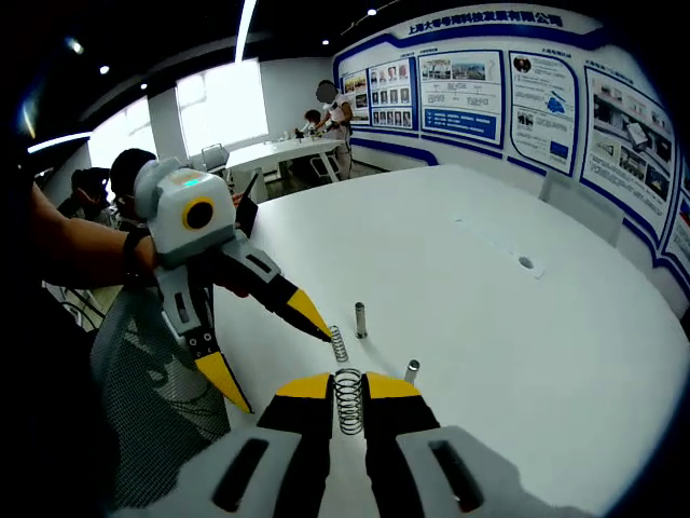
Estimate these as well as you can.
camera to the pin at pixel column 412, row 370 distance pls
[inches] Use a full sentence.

From the viewpoint of this photo, the pin at pixel column 412, row 370 is 7.8 inches away.

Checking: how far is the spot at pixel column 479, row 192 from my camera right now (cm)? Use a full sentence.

The spot at pixel column 479, row 192 sits 71.8 centimetres from the camera.

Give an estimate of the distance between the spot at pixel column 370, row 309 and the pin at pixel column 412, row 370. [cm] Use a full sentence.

The Euclidean distance from the spot at pixel column 370, row 309 to the pin at pixel column 412, row 370 measures 14.8 centimetres.

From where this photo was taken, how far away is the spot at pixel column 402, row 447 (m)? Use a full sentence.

Looking through the camera, the spot at pixel column 402, row 447 is about 0.047 metres away.

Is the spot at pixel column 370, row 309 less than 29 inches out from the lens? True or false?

true

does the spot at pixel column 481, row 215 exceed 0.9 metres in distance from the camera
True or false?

false

